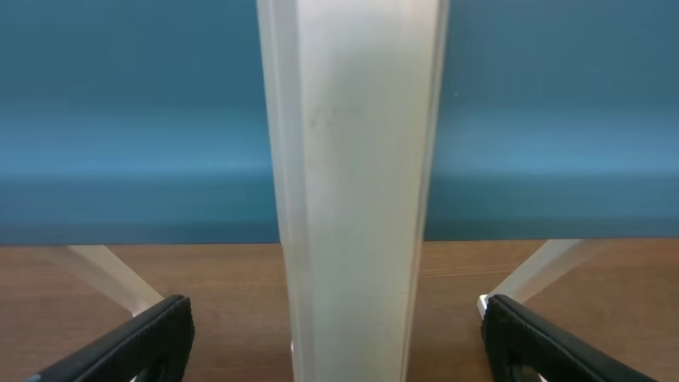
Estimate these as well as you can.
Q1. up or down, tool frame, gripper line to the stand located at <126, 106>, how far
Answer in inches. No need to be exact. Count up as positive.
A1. 2

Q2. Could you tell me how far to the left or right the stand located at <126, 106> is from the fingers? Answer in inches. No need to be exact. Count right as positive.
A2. -2

